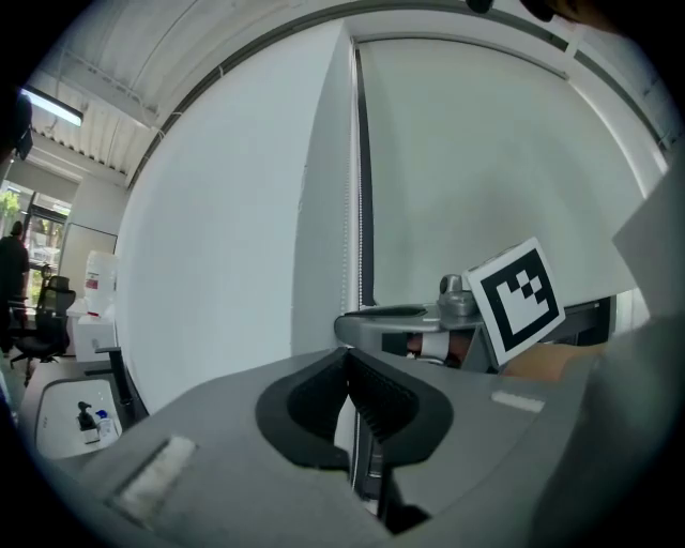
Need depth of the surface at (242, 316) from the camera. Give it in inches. 4.4in
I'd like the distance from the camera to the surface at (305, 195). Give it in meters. 0.119m
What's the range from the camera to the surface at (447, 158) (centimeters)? 25.2cm
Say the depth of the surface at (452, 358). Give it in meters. 0.109m
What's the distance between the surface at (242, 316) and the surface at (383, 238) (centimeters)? 23.6cm
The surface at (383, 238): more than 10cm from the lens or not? yes
